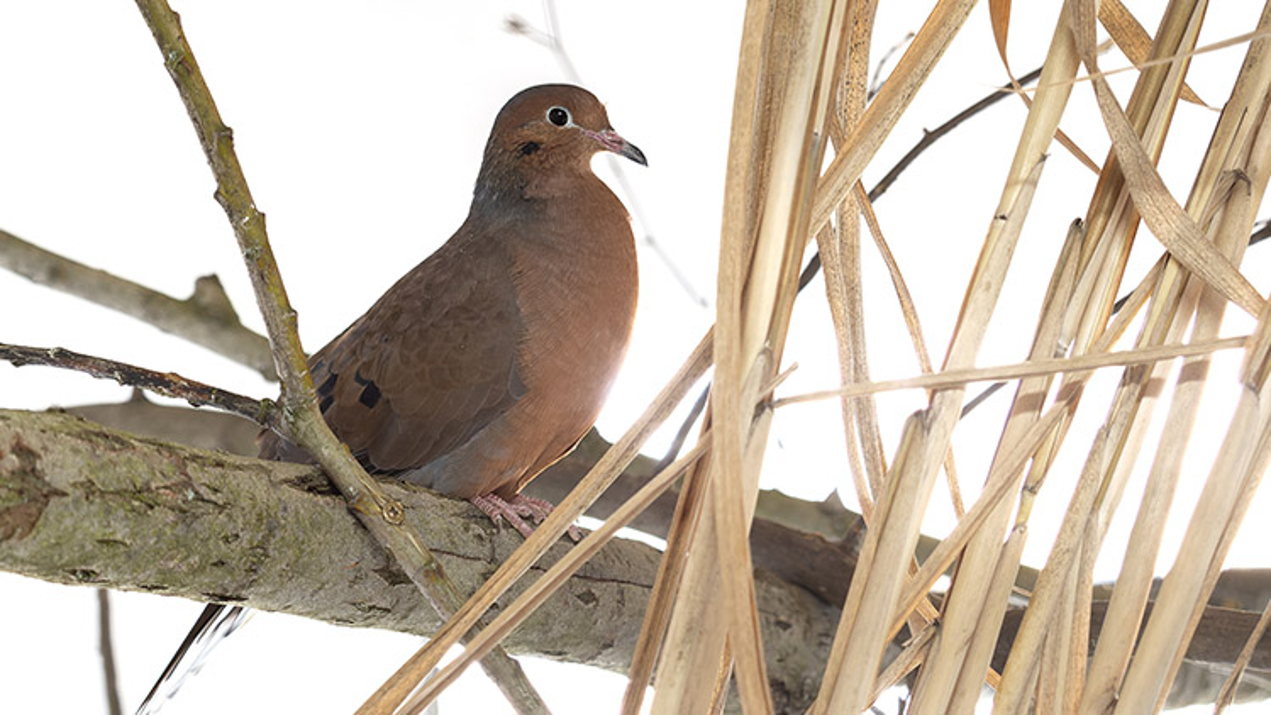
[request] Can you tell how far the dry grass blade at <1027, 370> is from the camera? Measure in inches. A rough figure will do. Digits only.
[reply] 25
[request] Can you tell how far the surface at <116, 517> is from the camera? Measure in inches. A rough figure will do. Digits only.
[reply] 33
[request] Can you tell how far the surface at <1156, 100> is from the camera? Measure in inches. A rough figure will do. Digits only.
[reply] 28
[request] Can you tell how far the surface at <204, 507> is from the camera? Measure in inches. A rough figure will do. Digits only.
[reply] 35
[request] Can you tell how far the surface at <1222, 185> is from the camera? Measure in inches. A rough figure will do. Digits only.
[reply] 27
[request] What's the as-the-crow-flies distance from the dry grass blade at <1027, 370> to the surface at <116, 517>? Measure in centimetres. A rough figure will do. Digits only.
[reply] 46
